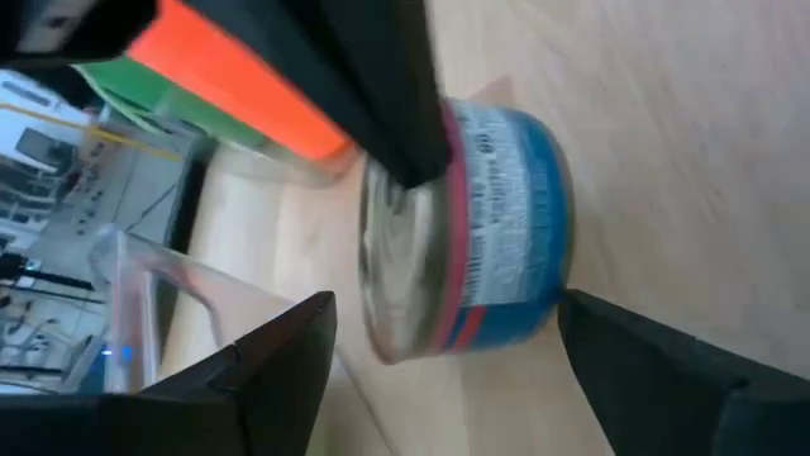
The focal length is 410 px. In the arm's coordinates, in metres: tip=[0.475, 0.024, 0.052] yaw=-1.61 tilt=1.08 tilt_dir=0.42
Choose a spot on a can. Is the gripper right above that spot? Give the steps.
Can: at (468, 234)
Going straight down, the gripper lands at: (446, 304)
Gap right in the picture ≈ 0.017 m
Gap up in the picture ≈ 0.008 m
Picture right, in the arm's axes = (cos(yaw), sin(yaw)) = (cos(-1.61), sin(-1.61)) = (-0.039, -0.999)
Picture up, in the arm's axes = (-sin(yaw), cos(yaw)) = (0.999, -0.039)
Move = gap right · picture right + gap up · picture up = 0.017 · (-0.039, -0.999) + 0.008 · (0.999, -0.039) = (0.007, -0.017) m
Target = tip + move = (0.475, 0.024) + (0.007, -0.017) = (0.482, 0.007) m
Length of the move = √(0.007² + (-0.017)²) = 0.018 m
Lined up (within 0.02 m)? 0.018 < 0.02, so yes
